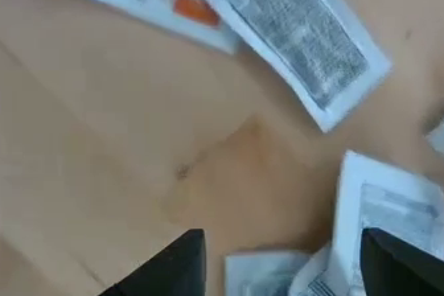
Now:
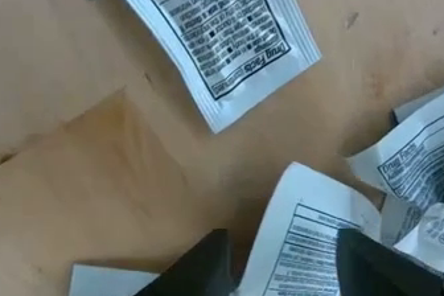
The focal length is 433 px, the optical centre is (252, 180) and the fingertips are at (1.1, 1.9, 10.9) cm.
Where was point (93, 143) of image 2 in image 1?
[241, 156]
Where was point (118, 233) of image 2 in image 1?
[263, 222]
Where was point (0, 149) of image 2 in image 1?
[179, 164]
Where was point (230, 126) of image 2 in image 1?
[335, 126]
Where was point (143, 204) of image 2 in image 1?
[278, 197]
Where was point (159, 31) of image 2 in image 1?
[278, 68]
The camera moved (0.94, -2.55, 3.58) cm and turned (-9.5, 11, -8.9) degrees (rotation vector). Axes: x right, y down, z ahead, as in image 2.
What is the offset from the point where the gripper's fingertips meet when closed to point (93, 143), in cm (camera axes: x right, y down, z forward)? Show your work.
Match in image 1: (241, 156)
Lens distortion: small
With the camera's turn undone = (241, 156) rotated by (9.5, -11, 8.9) degrees = (165, 73)
Shift in x = 165 - 93 = 72 px
Pixels from centre = 165 - 252 = -87 px
Depth = (focal length * move right - pixels from centre * move ahead) / shift = (433 * 0.94 - (-87) * 3.58) / 72 = (407.02 - (-311.46)) / 72 = 718.48 / 72 = 10.0 cm
Right of the camera = (x - centre x) * depth / focal length = (93 - 252) * 10.0 / 433 = -3.7 cm
Down from the camera = (y - centre y) * depth / focal length = (143 - 180) * 10.0 / 433 = -0.9 cm
From the fingertips = (right, down, depth) - fingertips = (-3.7, -0.9, 10.0) - (1.1, 1.9, 10.9) = (-4.8, -2.8, -0.9) cm
Between the fingers? no
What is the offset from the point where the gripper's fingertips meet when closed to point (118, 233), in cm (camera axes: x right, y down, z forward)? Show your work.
Match in image 1: (263, 222)
Lens distortion: small
With the camera's turn undone = (263, 222) rotated by (9.5, -11, 8.9) degrees = (178, 145)
Shift in y = 145 - 233 = -88 px
Pixels from centre = 145 - 180 = -35 px
Depth = (focal length * move down - pixels from centre * move ahead) / shift = (433 * (-2.55) - (-35) * 3.58) / (-88) = (-1104.15 - (-125.3)) / (-88) = -978.85 / (-88) = 11.1 cm
Right of the camera = (x - centre x) * depth / focal length = (118 - 252) * 11.1 / 433 = -3.4 cm
Down from the camera = (y - centre y) * depth / focal length = (233 - 180) * 11.1 / 433 = 1.4 cm
From the fingertips = (right, down, depth) - fingertips = (-3.4, 1.4, 11.1) - (1.1, 1.9, 10.9) = (-4.5, -0.5, 0.2) cm
Between the fingers? maybe
